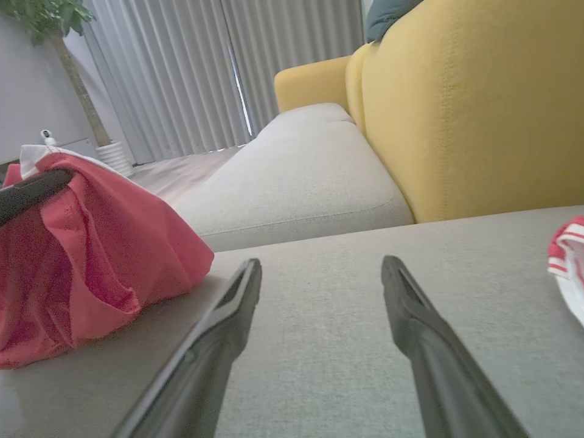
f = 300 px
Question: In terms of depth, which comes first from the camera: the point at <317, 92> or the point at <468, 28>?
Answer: point at <468, 28>

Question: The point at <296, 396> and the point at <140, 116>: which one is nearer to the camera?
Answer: point at <296, 396>

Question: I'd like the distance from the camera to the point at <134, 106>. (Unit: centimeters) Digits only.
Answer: 376

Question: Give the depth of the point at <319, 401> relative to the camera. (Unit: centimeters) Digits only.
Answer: 18

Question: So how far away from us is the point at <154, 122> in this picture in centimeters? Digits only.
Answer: 382

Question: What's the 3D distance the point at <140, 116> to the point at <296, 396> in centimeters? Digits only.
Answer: 425

